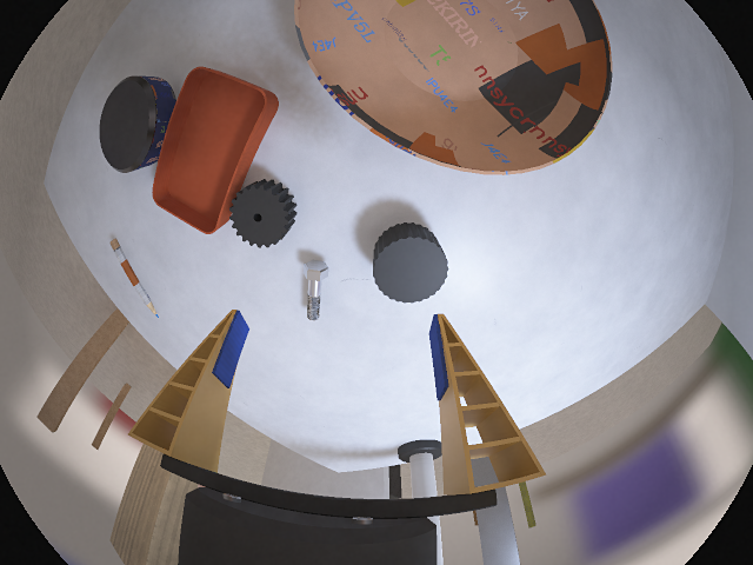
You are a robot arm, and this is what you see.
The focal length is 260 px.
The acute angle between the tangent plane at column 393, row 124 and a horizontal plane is 54°.
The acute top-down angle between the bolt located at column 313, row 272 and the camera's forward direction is 11°.
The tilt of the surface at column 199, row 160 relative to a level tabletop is 0°.
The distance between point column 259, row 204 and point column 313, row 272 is 0.069 metres.
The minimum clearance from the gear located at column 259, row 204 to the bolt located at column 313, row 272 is 0.029 metres.
